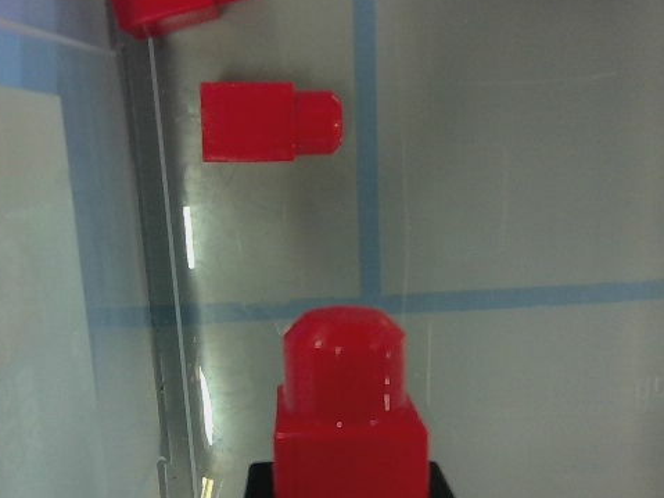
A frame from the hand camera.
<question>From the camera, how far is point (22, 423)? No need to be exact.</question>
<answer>roughly 18 centimeters</answer>
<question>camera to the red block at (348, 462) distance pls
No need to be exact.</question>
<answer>roughly 13 centimeters</answer>
